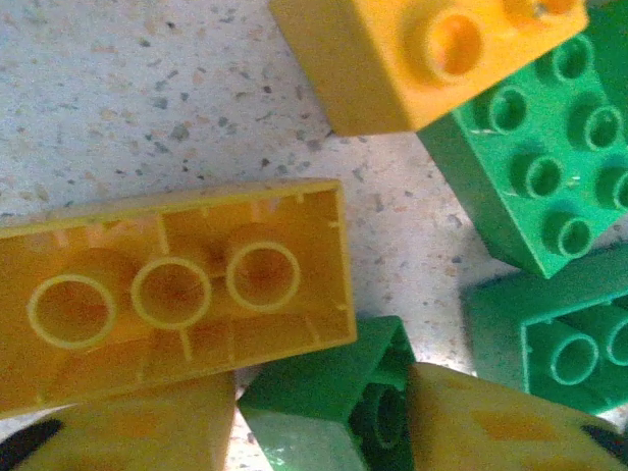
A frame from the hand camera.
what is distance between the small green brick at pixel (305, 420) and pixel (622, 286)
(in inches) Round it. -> 3
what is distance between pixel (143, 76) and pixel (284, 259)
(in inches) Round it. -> 2
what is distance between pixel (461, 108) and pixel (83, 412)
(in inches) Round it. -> 3
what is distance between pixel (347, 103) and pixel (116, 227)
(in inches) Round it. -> 2
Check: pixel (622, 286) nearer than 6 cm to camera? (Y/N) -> N
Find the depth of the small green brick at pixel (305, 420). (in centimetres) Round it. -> 8
